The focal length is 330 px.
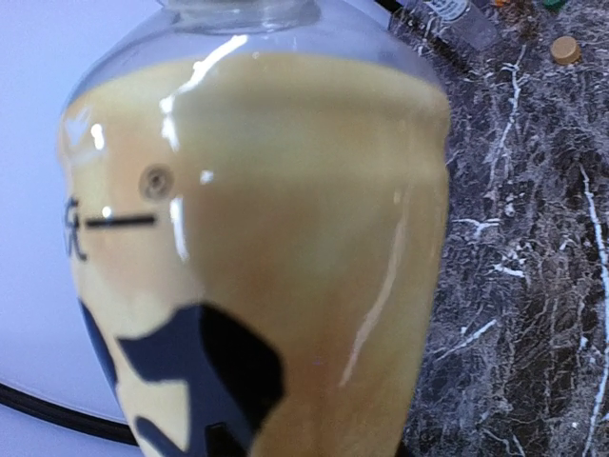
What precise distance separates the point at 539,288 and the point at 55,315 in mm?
702

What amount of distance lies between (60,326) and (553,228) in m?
0.73

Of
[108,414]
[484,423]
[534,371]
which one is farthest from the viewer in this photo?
[108,414]

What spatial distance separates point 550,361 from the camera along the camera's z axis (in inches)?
8.49

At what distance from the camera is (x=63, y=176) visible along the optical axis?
0.47 m

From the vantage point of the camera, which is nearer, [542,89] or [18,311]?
[542,89]

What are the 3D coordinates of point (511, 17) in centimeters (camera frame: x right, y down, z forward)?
(33.9, -33.4, 36.0)

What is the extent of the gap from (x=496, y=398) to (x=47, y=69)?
842 mm

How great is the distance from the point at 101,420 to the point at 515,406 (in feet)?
2.16

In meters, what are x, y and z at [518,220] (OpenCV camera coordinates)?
(0.240, -0.010, 0.298)

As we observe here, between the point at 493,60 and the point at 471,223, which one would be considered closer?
the point at 471,223

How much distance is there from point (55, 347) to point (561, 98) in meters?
0.85

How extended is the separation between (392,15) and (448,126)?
505 mm

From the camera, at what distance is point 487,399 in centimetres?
25.7

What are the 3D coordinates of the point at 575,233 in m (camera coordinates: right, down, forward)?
(0.266, 0.004, 0.233)

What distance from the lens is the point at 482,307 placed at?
0.31m

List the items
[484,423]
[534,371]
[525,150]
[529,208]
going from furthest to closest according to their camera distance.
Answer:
[525,150] → [529,208] → [484,423] → [534,371]

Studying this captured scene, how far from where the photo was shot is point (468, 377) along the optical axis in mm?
287

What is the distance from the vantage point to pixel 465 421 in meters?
0.27

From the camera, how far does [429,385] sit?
1.075ft

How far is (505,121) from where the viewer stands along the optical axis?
1.131 ft

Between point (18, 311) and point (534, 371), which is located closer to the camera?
point (534, 371)

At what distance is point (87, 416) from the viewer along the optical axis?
0.46 m
